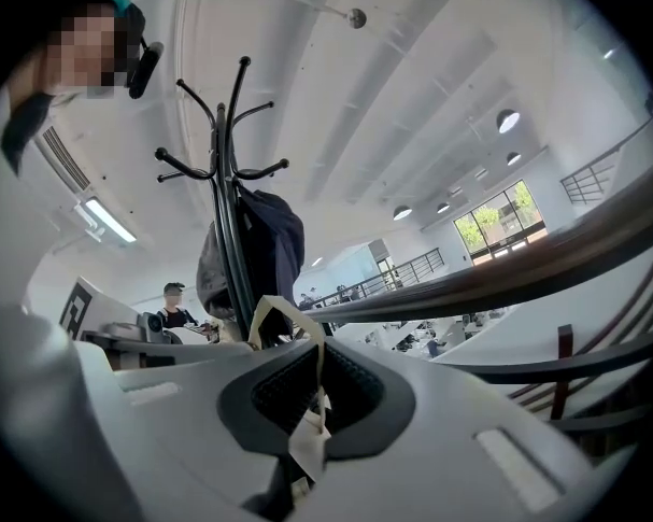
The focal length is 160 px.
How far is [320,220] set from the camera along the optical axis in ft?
14.493

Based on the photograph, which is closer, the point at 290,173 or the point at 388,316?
the point at 388,316

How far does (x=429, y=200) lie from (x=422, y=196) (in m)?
0.479

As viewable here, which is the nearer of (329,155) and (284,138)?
(284,138)

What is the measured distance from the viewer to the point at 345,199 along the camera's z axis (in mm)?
4561

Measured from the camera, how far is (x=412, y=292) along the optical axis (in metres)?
0.328

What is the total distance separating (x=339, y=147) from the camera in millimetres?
2881

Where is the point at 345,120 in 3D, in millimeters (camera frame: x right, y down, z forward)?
(337, -2467, 2311)

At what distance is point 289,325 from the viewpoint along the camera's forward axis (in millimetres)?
206

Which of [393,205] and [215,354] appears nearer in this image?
[215,354]

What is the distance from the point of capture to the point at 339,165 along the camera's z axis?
3.320 meters

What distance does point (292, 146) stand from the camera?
97.91 inches

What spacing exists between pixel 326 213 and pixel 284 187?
1.498m

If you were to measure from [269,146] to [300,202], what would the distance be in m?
1.768

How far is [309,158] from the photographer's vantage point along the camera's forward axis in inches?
114.05

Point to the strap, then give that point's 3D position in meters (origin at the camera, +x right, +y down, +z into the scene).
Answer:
(307, 323), at (-0.013, 0.041, 0.103)

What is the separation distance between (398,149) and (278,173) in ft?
9.236

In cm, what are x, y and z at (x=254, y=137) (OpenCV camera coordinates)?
(-110.3, -189.7, 201.8)
